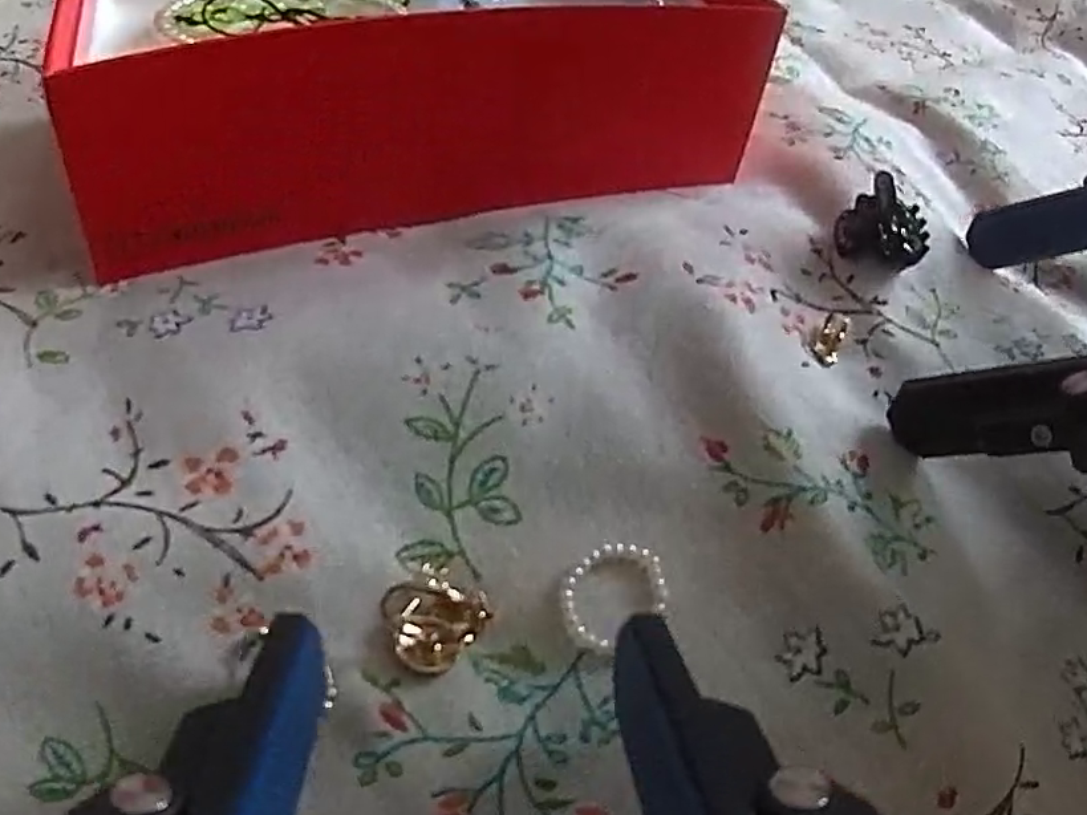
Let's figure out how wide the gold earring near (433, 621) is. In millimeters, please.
16 millimeters
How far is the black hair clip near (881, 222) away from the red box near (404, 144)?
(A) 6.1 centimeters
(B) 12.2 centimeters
B
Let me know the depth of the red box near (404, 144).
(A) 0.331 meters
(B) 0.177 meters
B
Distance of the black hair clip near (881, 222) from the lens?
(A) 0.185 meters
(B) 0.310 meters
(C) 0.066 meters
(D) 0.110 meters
A
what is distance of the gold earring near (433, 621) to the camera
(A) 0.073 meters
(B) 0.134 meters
B
